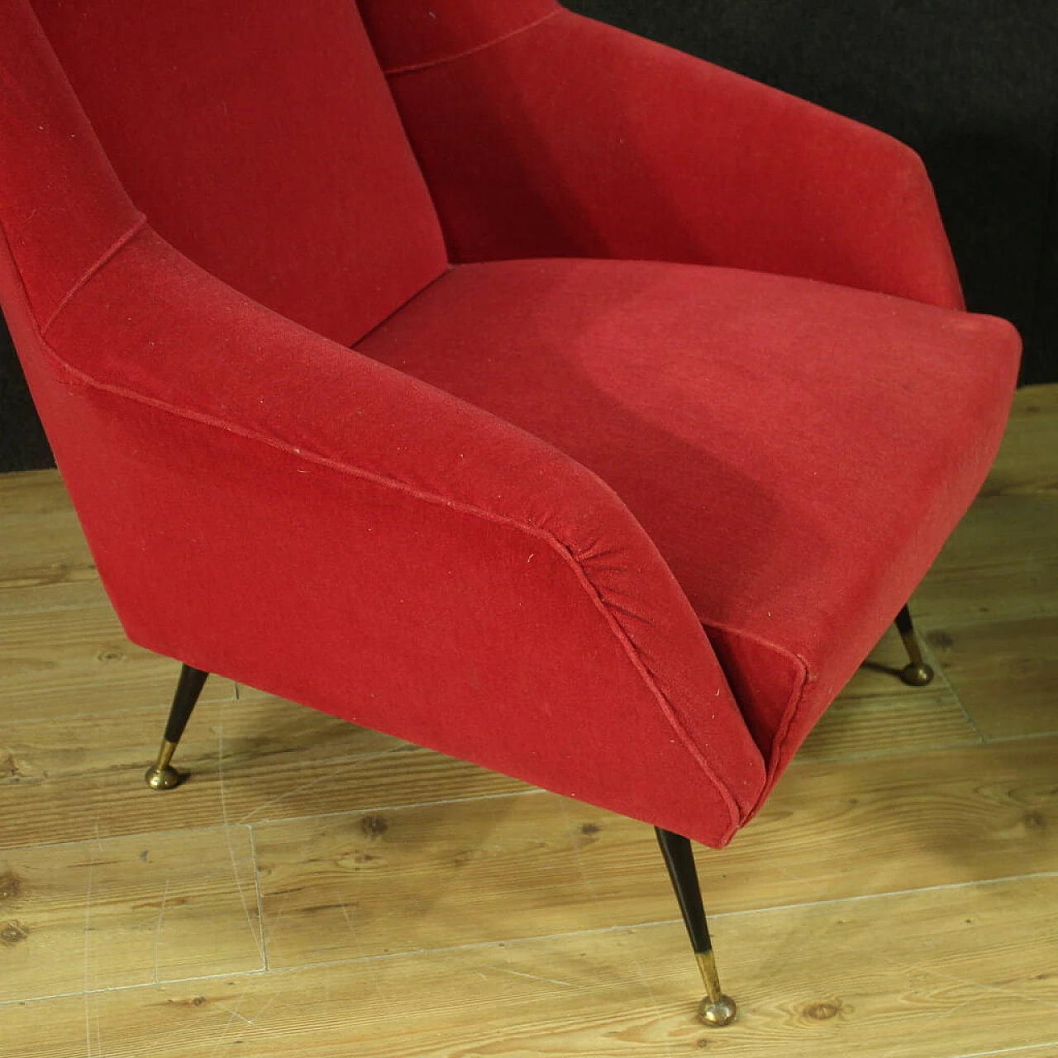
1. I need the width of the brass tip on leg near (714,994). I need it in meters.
0.024 meters
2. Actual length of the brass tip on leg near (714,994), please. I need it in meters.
0.060 meters, roughly.
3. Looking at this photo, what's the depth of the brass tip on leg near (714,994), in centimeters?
About 169.4 centimeters from the camera.
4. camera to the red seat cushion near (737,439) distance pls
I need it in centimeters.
163.7 centimeters or so.
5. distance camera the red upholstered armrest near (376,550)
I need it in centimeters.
That's 146.5 centimeters.
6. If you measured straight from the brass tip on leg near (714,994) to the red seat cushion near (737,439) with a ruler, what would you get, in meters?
About 0.428 meters apart.
